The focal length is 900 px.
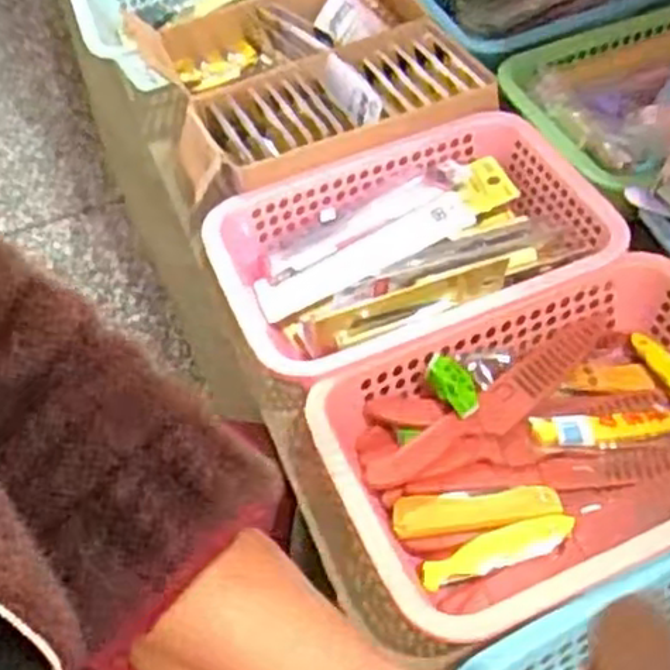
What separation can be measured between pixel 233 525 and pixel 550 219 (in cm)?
51.6

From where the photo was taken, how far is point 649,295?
0.69 meters

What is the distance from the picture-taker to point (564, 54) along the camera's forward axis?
0.87m

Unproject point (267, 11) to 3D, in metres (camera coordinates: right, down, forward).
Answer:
(-0.070, -0.335, 0.927)

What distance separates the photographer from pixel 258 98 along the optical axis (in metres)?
0.86

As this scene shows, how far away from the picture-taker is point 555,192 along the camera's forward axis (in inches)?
30.00

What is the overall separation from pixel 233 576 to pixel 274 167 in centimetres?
52.8

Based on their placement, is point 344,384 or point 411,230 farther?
point 411,230

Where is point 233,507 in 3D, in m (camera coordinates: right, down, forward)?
(-0.036, 0.061, 0.322)

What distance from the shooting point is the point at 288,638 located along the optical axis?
31.5 centimetres

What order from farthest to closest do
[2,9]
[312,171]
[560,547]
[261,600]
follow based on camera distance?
[2,9] > [312,171] > [560,547] > [261,600]

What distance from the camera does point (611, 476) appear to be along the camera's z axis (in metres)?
0.62

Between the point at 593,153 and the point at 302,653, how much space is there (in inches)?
22.75

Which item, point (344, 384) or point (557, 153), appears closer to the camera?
point (344, 384)

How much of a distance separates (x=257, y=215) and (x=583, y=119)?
30.0 centimetres

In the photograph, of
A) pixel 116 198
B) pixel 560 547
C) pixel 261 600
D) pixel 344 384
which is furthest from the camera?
pixel 116 198

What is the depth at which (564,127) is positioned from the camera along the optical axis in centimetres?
78.0

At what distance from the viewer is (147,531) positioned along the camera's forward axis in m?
0.31

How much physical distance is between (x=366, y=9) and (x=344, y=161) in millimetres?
243

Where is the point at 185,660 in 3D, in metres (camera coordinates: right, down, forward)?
(-0.052, 0.113, 0.319)

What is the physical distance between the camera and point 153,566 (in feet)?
1.00

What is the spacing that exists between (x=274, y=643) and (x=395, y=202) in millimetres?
513

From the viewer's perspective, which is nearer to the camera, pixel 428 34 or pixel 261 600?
pixel 261 600
